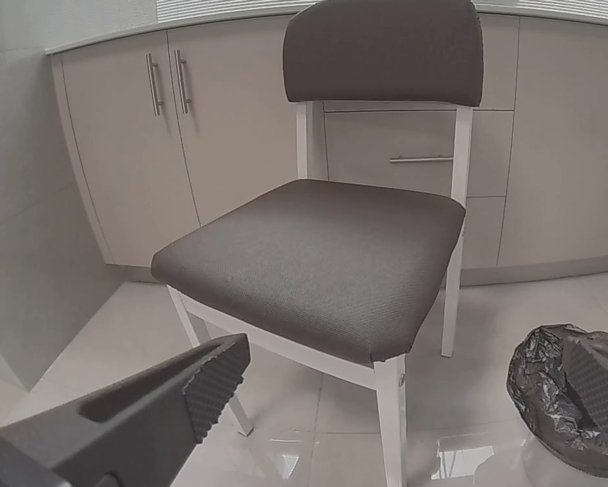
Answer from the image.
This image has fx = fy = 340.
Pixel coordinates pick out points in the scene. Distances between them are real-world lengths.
Distance (pixel (106, 44), pixel (304, 326)) ... 85.3 centimetres.
Distance (pixel (177, 156), pixel (336, 280)) ... 65.2 centimetres.
Distance (pixel (553, 27), pixel (462, 301)) ... 78.0 centimetres.
pixel (177, 156) z distance from camera ... 86.0 centimetres.
pixel (138, 294) camera distance ... 115.7 centimetres.
measured depth of pixel (106, 44) ... 73.5 centimetres.
pixel (336, 280) distance from viewpoint ... 38.5 centimetres.
pixel (553, 27)/pixel (304, 326) closer to camera ... Pixel (304, 326).
